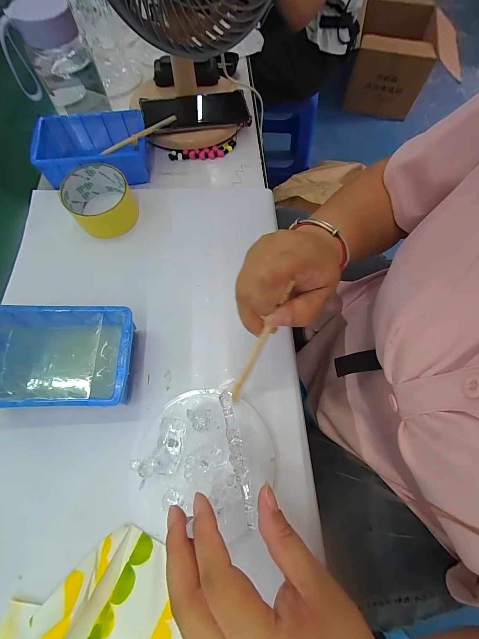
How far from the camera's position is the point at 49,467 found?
0.899ft

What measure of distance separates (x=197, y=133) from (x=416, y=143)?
310mm

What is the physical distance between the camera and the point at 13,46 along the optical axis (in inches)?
13.38

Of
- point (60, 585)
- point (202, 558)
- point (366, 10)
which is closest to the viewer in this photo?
point (202, 558)

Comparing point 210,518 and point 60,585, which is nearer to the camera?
point 210,518

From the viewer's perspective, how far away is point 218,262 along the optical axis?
1.215 ft

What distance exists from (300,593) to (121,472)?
191 millimetres

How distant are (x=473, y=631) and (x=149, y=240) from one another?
49.6 cm

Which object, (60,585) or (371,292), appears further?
(371,292)

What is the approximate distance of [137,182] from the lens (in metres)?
0.41

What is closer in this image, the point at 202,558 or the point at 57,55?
the point at 202,558

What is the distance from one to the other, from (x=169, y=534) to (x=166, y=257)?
11.68 inches

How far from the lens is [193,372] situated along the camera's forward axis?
0.31 meters

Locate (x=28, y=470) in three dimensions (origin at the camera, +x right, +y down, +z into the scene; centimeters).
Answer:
(-20.7, 14.7, 27.3)

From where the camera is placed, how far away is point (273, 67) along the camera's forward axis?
2.800 feet

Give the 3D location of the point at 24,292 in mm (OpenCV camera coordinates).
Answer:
(-265, -34, 345)

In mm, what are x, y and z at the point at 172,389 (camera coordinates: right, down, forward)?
(-71, 75, 299)

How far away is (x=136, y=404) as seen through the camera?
29.3cm

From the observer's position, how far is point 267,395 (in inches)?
11.70

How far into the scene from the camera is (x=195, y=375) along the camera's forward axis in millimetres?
307

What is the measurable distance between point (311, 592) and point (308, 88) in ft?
4.44

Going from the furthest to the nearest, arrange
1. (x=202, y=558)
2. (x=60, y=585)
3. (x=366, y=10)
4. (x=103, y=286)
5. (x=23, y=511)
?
(x=366, y=10)
(x=103, y=286)
(x=23, y=511)
(x=60, y=585)
(x=202, y=558)

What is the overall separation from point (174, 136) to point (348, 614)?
0.55 m
